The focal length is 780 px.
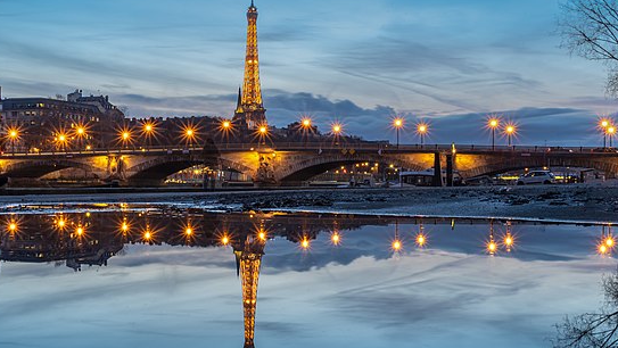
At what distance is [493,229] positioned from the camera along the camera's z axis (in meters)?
16.0

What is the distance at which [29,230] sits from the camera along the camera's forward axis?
13961 mm

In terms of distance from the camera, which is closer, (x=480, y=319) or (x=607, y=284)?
(x=480, y=319)

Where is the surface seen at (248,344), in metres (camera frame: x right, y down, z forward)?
(-0.37, 1.05, 4.77)

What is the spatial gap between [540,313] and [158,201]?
1099 inches

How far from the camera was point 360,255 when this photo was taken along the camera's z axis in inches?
413

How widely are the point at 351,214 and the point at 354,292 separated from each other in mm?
15135

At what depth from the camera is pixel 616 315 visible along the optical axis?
603 centimetres

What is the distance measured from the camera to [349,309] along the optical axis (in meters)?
6.13

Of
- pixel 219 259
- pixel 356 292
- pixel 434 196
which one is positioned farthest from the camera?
pixel 434 196

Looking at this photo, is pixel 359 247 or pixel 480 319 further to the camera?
pixel 359 247

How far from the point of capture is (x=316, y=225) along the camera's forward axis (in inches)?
656

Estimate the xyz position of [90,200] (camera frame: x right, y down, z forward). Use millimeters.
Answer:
(-9403, 1152, 32911)

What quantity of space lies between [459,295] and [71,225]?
10489mm

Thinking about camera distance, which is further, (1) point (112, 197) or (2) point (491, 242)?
(1) point (112, 197)

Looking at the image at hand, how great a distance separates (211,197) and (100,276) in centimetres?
3109

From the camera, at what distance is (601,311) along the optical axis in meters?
6.24

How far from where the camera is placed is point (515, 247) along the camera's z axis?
11.9 metres

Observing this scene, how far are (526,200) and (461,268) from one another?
17927 millimetres

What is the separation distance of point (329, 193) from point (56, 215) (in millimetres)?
25816

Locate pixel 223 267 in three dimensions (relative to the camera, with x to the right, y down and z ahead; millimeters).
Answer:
(-975, 1073, 8814)

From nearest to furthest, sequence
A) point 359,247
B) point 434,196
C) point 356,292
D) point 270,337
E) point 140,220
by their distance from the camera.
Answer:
point 270,337 < point 356,292 < point 359,247 < point 140,220 < point 434,196

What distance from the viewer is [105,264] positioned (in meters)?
9.03
